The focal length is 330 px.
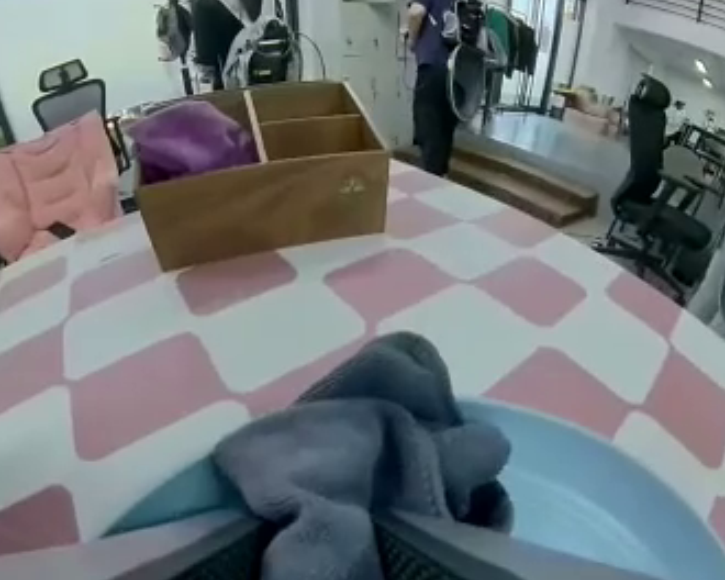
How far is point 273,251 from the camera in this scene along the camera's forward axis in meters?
0.266

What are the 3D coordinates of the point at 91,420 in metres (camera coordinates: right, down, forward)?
(-0.143, 0.065, 0.132)

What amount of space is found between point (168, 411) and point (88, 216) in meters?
1.705

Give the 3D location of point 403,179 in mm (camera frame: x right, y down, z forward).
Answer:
(51, -139, 415)

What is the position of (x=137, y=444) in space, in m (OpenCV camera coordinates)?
(-0.108, 0.071, 0.126)

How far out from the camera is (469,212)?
343mm

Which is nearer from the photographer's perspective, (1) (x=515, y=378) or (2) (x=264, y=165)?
(1) (x=515, y=378)

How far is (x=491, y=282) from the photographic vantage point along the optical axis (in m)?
0.243

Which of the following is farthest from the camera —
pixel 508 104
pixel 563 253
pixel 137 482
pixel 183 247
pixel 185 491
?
pixel 508 104

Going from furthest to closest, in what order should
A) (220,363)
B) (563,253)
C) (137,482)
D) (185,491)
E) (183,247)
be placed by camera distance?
1. (563,253)
2. (183,247)
3. (220,363)
4. (137,482)
5. (185,491)

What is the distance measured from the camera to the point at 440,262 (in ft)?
0.855

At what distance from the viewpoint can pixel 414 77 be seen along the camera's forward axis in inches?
118.50

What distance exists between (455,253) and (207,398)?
0.707 ft

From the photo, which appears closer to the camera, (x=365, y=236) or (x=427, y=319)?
(x=427, y=319)

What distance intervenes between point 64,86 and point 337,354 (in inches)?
112.26

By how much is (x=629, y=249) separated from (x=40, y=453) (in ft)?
8.477

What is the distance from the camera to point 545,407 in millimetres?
156

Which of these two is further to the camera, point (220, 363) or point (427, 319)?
point (427, 319)

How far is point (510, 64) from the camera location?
384.6 cm

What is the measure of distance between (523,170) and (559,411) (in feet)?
9.816

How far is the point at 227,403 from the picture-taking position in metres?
0.150

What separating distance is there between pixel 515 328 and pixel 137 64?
3362mm

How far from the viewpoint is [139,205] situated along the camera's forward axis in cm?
20.7
